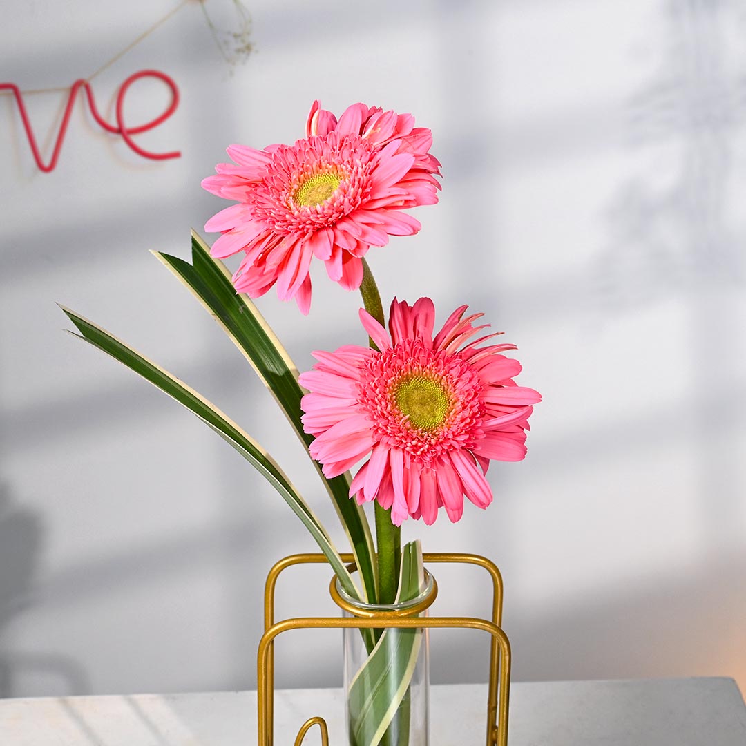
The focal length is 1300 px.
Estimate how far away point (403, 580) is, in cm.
57.1
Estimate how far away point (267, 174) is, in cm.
53.3
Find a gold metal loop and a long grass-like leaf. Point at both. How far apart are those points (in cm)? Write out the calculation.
Gold metal loop: pixel (381, 609), depth ≈ 56.3 cm
Long grass-like leaf: pixel (272, 378), depth ≈ 59.2 cm
Difference in the image plane ≈ 11.2 cm
Depth difference = 59.2 − 56.3 = 2.9 cm
Straight-line distance = √(difference in the image plane² + depth difference²) = √(11.2² + 2.9²) = 11.6 cm
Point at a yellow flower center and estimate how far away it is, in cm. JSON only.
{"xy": [422, 401], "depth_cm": 52.8}
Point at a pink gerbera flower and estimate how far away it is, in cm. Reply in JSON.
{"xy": [418, 412], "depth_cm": 52.6}
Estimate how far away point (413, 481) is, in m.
0.518
